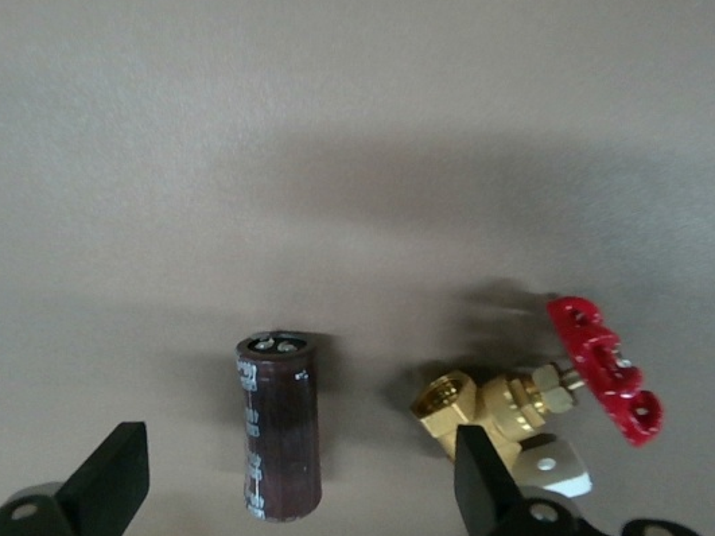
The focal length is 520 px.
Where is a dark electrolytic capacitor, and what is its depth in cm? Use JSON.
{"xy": [274, 360], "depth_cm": 17.7}
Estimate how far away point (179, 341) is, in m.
0.20
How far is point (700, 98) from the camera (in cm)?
18.1
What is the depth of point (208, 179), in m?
0.19
